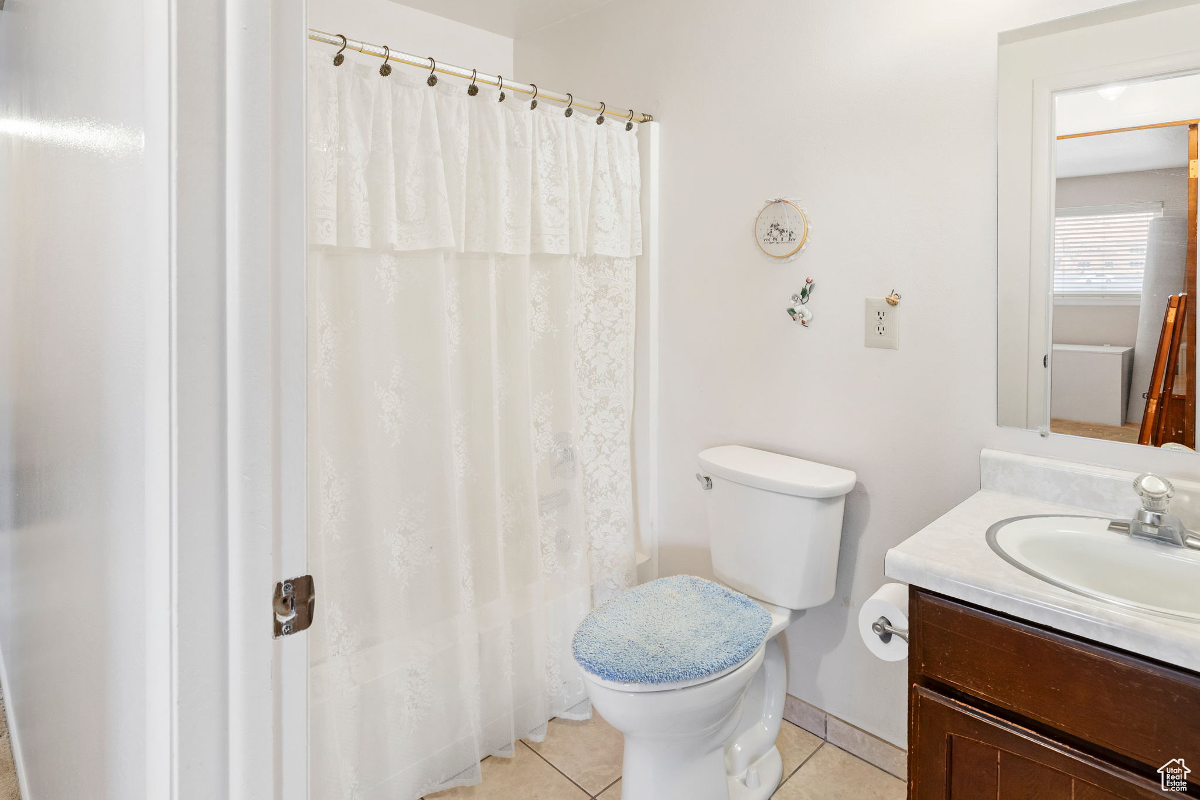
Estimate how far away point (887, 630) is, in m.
1.356
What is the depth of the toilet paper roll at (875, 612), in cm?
135.6
